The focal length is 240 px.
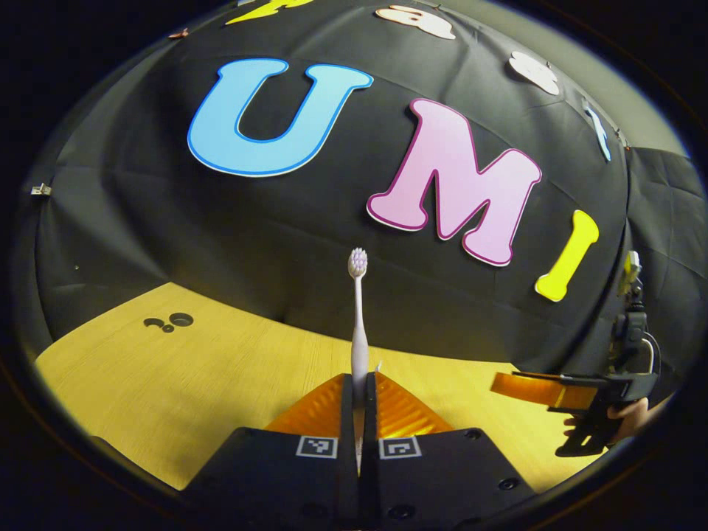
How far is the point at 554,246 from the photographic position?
1.483 feet

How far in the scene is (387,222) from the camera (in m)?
0.423

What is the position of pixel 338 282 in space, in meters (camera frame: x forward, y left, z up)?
(0.467, 0.032, -0.037)

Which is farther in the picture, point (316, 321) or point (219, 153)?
point (316, 321)

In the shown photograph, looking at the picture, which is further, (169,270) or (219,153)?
(169,270)

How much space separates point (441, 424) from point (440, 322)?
47.8 cm

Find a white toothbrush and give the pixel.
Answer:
(357, 309)

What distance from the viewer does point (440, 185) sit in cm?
40.1

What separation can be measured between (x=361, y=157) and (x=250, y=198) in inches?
8.56

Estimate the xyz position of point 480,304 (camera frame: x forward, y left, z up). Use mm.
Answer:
(498, -300, -103)

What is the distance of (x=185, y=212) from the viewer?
387 millimetres

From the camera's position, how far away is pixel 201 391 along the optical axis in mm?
230

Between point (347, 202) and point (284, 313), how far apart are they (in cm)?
29.7

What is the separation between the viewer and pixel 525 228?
434mm

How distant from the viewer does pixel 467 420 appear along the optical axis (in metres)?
0.318

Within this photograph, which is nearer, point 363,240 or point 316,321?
point 363,240

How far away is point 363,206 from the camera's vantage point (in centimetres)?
41.3

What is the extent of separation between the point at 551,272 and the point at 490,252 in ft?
0.805
